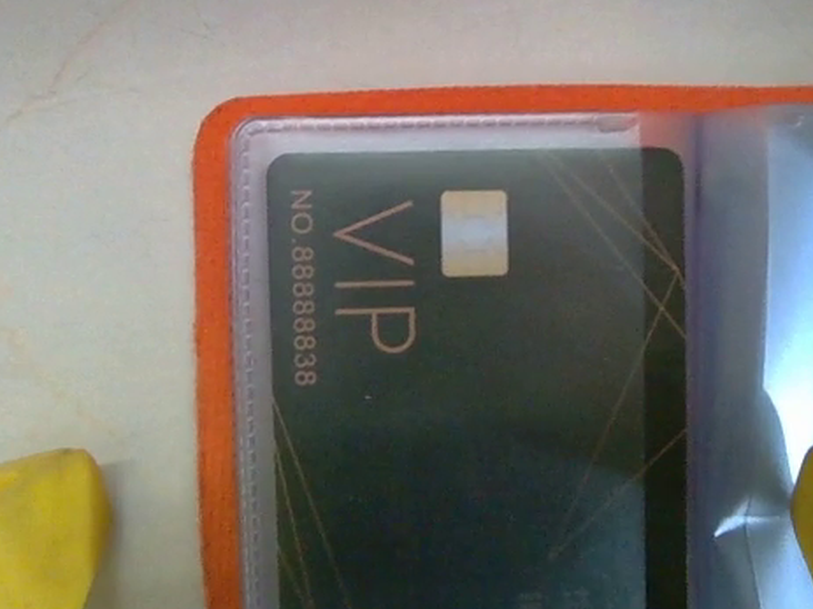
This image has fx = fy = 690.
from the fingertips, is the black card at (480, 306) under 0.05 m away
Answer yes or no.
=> Yes.
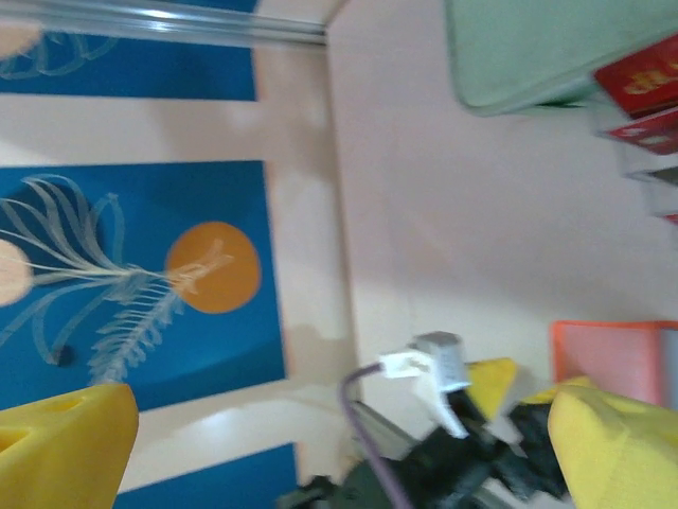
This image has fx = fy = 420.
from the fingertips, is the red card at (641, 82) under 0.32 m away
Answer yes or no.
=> Yes.
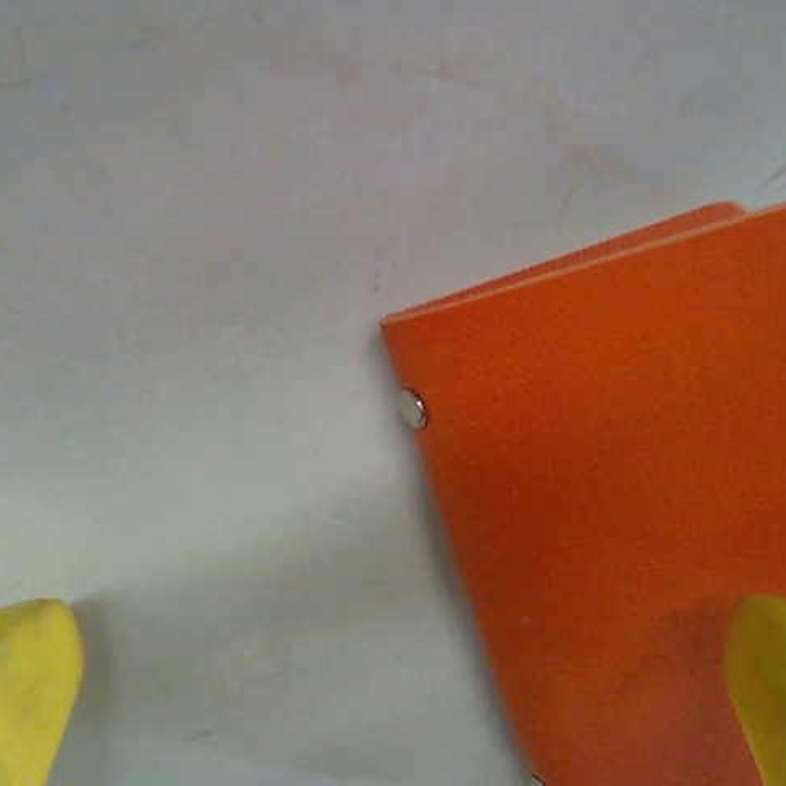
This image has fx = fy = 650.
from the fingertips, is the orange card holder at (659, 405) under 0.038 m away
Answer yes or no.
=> No.
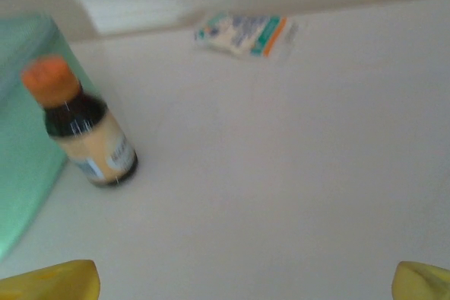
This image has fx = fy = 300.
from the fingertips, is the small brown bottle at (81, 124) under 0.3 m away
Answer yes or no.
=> Yes.
